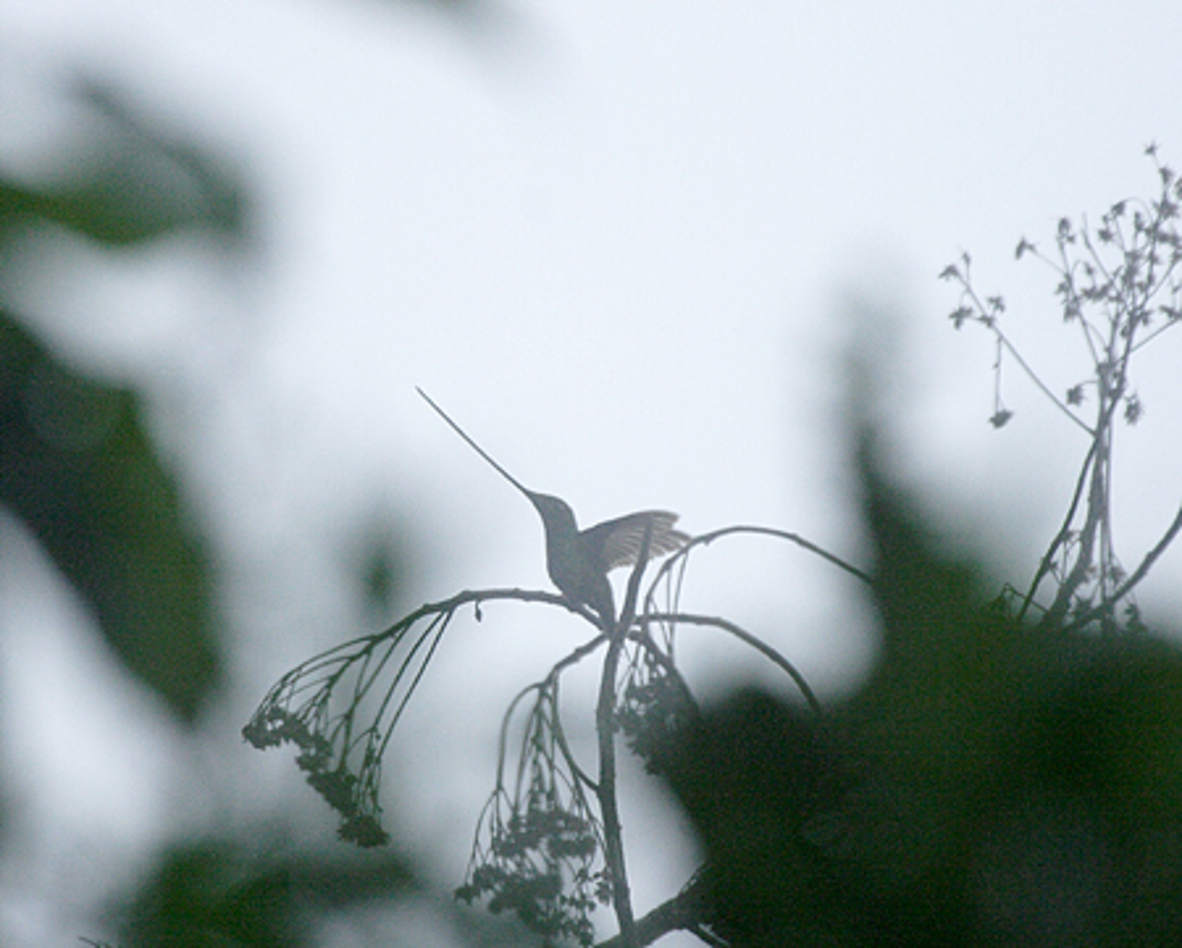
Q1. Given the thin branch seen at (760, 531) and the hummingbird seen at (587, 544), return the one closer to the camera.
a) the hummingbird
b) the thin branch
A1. b

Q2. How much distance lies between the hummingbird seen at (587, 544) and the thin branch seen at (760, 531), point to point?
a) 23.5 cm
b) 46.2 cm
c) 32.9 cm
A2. c

